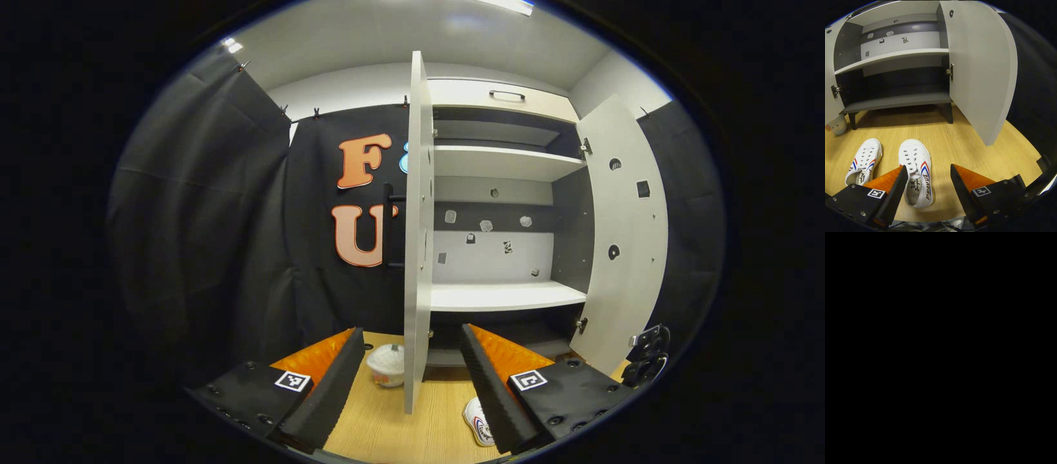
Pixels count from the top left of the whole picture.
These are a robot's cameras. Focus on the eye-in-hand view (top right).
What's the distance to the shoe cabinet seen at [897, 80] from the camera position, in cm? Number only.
53.0
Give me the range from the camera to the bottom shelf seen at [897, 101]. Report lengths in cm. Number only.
35.8
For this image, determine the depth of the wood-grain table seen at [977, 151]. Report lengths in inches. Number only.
12.2
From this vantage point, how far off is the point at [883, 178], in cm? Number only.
8.7
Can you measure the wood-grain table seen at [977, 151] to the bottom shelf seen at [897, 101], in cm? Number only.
35.2
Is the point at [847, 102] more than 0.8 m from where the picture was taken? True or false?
False
